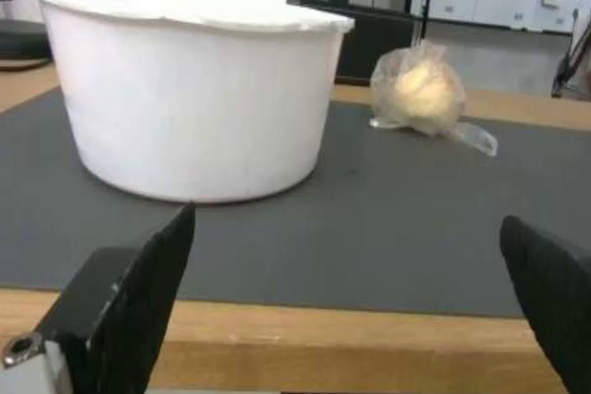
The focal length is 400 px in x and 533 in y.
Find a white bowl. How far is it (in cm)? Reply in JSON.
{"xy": [192, 95], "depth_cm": 23.7}
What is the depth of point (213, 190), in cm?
27.0
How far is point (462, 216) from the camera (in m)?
0.32
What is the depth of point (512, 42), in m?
3.06
